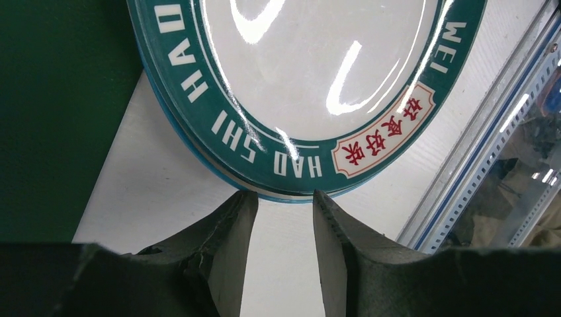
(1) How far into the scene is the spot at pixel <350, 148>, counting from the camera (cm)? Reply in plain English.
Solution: Around 18.0cm.
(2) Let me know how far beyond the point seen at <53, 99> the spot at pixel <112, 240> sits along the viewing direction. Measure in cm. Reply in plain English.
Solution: Around 3.5cm deeper.
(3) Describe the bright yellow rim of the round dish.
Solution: The rim of the round dish is dark green, not yellow.
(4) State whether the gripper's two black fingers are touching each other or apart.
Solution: Apart
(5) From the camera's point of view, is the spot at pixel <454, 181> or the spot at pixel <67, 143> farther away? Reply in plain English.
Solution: The more distant is the spot at pixel <454, 181>.
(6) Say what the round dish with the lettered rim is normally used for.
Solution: Serving or holding food
